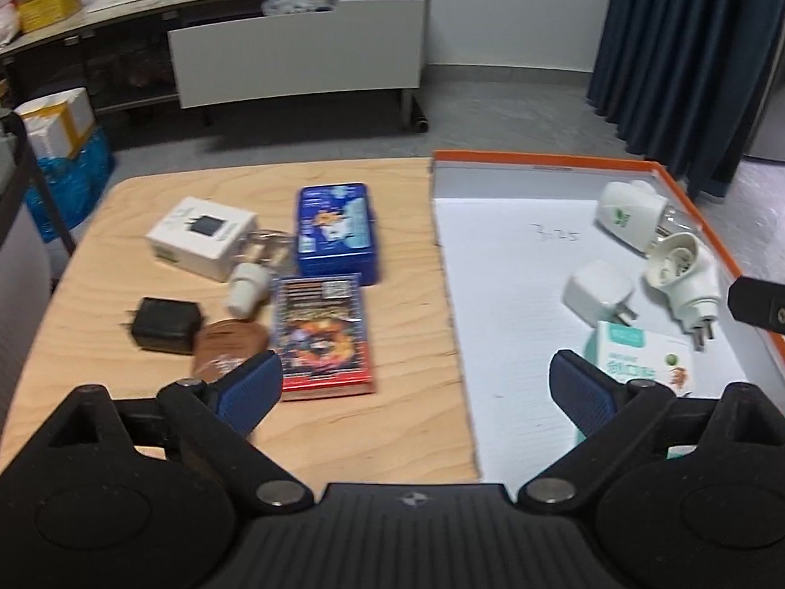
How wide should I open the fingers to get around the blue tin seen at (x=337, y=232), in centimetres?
5.8 cm

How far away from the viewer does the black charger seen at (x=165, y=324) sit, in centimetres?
26.4 cm

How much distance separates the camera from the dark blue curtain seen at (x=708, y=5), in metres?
0.908 m

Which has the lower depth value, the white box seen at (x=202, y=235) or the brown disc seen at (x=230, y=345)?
The brown disc

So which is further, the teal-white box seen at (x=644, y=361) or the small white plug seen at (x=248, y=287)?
The small white plug

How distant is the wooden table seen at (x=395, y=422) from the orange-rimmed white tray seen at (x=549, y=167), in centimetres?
26.1 cm

